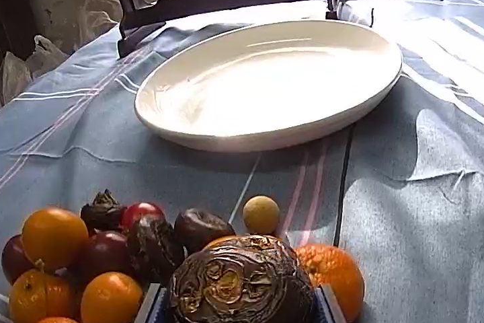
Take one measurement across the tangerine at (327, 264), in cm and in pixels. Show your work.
Real size ≈ 3.8 cm
Edges: (308, 244), (362, 302)
Apparent size = √((362 − 308)² + (302 − 244)²) = 79 px
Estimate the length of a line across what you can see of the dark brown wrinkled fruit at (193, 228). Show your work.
Real size ≈ 2.7 cm
Edges: (177, 236), (219, 218)
Apparent size = √((219 − 177)² + (236 − 218)²) = 46 px
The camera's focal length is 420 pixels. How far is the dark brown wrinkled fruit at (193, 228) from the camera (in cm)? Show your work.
Distance = focal length × real size ÷ apparent size = 420 × 2.7 ÷ 46 = 24.7 cm
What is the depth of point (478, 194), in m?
0.222
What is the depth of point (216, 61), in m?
0.471
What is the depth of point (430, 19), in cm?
50.2
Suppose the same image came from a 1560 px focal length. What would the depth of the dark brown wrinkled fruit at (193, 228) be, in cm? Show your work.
Distance = focal length × real size ÷ apparent size = 1560 × 2.7 ÷ 46 = 91.6 cm
